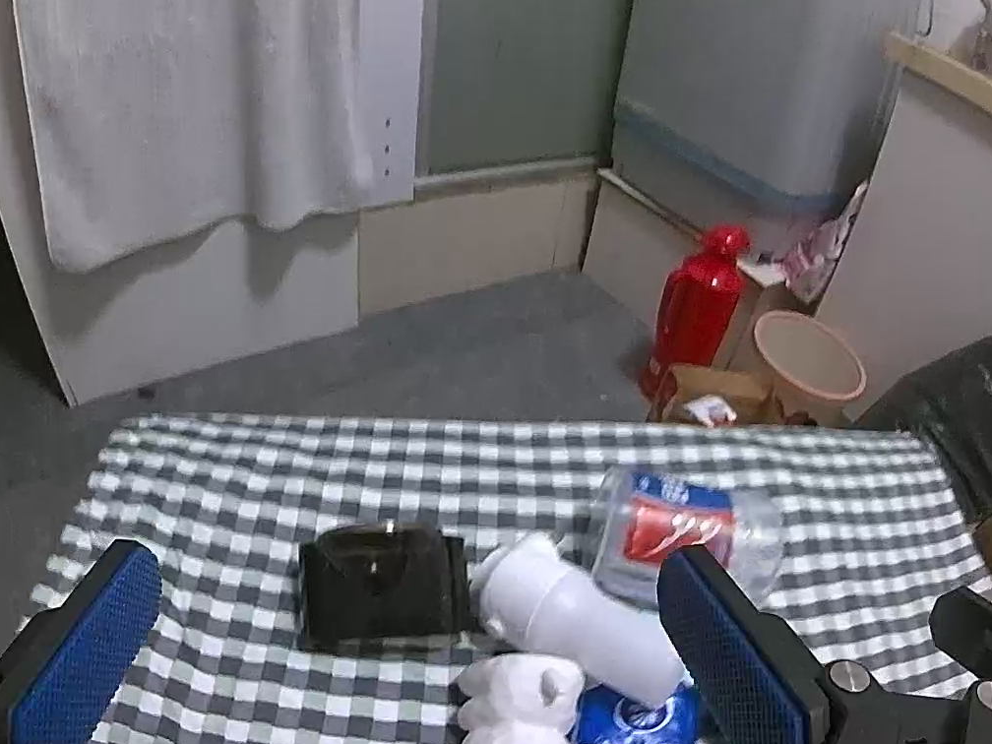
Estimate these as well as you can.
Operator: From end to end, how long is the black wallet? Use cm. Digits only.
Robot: 7.2
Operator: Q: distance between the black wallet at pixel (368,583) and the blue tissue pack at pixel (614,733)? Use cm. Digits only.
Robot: 12.1
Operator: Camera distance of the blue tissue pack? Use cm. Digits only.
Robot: 20.3
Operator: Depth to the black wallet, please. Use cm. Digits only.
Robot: 24.3
